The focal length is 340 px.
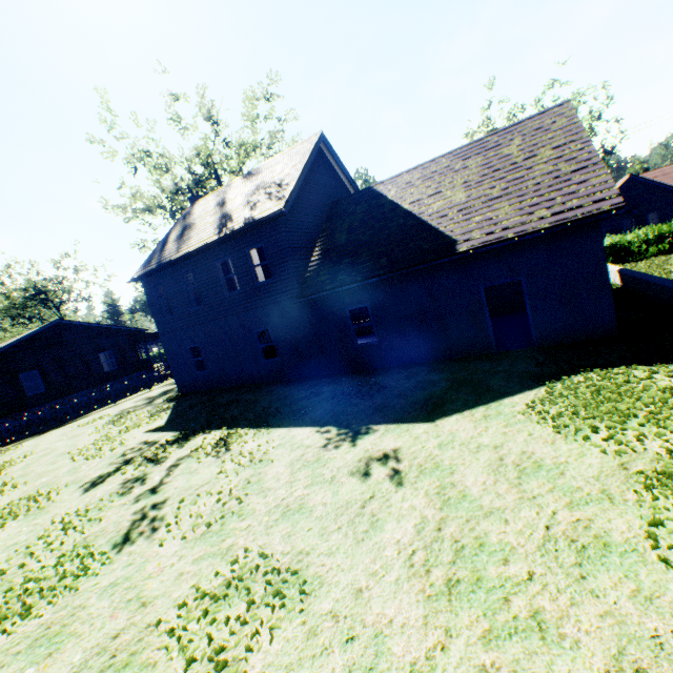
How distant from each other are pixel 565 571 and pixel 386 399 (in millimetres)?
6243

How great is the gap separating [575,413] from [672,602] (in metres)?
3.64

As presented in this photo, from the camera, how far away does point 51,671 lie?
378 centimetres

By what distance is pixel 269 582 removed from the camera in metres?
4.14

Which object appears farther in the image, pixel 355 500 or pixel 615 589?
pixel 355 500

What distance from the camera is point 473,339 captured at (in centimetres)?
1122

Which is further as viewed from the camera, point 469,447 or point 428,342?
point 428,342

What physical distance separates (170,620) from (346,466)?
339cm

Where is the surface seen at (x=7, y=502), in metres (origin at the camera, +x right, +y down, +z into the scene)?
(-9.29, 4.68, 9.52)

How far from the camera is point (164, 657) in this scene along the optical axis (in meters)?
3.58

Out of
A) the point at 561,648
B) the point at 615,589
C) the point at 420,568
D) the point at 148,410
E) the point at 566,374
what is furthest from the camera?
the point at 148,410

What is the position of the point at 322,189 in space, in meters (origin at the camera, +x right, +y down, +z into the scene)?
(-0.73, -7.49, 17.19)

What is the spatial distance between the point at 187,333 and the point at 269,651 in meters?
16.7

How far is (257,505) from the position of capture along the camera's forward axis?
5961mm

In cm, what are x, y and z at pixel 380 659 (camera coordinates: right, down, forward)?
(39, 288, 300)

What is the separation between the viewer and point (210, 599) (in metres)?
4.16

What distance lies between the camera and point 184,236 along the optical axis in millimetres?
18484

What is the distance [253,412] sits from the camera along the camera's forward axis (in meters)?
11.7

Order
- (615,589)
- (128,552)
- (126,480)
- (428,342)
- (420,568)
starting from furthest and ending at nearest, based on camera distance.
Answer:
1. (428,342)
2. (126,480)
3. (128,552)
4. (420,568)
5. (615,589)

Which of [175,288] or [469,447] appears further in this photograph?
[175,288]

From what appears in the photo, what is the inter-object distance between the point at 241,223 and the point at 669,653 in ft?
51.2

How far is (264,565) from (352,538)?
1206 mm

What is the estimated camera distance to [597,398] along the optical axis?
6.29 metres
